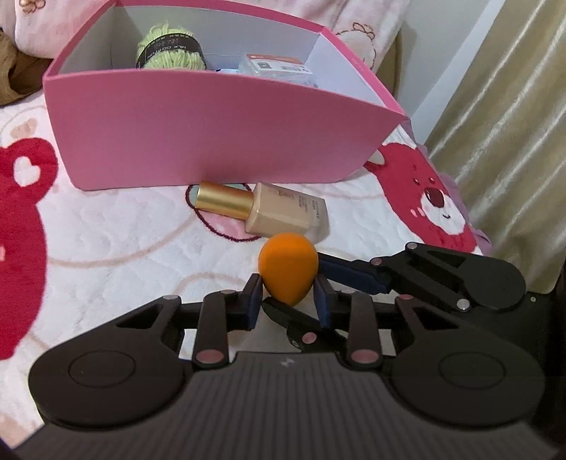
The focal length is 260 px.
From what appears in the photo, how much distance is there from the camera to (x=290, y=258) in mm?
151

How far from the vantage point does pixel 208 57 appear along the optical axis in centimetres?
28.8

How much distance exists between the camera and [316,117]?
186mm

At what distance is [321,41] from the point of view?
0.301 m

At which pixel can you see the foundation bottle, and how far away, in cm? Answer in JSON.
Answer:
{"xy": [279, 212], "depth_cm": 20.4}

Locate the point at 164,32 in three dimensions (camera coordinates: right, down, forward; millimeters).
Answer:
(-126, -197, 204)

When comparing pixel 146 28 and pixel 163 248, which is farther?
pixel 146 28

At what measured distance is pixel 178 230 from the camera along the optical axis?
0.621 ft

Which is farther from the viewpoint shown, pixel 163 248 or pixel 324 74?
pixel 324 74

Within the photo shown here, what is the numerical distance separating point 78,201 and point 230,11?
0.266 metres

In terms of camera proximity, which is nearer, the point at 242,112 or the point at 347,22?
the point at 242,112

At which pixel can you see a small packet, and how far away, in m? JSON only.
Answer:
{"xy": [274, 67], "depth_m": 0.275}

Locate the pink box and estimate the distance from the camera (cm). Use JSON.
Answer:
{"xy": [212, 127], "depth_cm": 16.6}

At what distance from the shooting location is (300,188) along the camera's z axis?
0.263m

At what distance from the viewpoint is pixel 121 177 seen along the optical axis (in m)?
0.175

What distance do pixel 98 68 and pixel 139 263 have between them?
0.690 feet

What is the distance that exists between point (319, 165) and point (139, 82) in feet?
0.573

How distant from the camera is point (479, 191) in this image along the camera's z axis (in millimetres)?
568

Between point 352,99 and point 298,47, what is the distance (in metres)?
0.205

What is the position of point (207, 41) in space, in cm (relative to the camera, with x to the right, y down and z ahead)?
(-9.7, -22.6, 26.7)

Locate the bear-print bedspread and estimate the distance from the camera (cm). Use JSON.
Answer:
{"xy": [117, 230], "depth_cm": 16.8}

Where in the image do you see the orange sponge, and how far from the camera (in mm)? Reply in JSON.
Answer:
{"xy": [287, 272], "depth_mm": 150}
